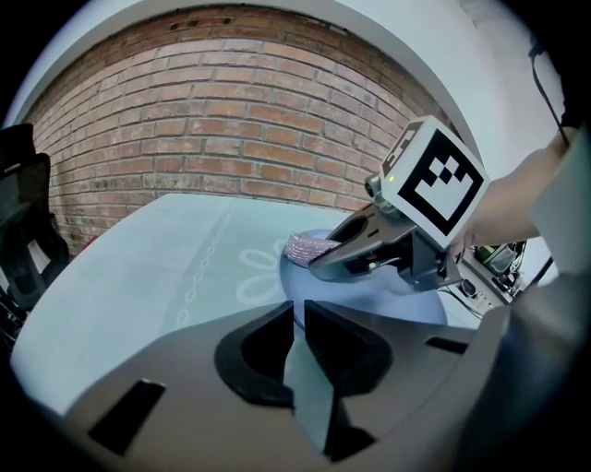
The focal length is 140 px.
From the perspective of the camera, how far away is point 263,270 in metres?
0.181

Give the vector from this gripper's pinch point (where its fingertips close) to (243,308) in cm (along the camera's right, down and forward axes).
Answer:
(-6.2, 2.3, 1.8)

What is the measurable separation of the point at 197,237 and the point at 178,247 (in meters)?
0.037

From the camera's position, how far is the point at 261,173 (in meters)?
0.415

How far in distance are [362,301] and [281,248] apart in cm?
14.7

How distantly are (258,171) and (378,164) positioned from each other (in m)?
0.462

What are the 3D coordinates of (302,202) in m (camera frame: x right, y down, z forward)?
(0.022, -0.118, 0.495)

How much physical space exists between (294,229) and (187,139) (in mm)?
421

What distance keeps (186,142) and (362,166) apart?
60.6cm

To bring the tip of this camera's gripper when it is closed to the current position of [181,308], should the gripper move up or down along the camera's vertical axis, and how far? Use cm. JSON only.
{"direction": "down", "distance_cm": 2.0}

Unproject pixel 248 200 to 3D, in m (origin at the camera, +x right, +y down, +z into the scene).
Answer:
(-0.149, -0.108, 0.419)

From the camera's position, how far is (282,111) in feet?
1.083

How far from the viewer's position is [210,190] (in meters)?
0.399

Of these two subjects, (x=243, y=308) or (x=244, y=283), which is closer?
(x=243, y=308)

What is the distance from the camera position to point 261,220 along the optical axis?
1.027ft

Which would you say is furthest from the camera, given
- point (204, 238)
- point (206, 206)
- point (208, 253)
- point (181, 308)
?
point (206, 206)

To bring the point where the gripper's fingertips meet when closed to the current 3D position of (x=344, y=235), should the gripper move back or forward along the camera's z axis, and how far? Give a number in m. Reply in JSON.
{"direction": "forward", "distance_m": 0.065}

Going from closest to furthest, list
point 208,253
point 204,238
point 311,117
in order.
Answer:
point 208,253 < point 204,238 < point 311,117

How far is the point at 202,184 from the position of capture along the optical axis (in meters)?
0.384

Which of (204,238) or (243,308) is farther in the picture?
(204,238)

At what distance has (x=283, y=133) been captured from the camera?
0.366 meters

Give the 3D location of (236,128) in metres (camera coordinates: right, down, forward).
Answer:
(-0.173, -0.311, 0.329)

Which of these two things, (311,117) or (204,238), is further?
(311,117)

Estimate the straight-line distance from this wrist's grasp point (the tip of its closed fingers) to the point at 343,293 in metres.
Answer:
0.077

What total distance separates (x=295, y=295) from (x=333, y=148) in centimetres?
46.7

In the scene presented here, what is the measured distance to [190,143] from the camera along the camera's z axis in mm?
313

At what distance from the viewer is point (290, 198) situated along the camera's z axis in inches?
18.80
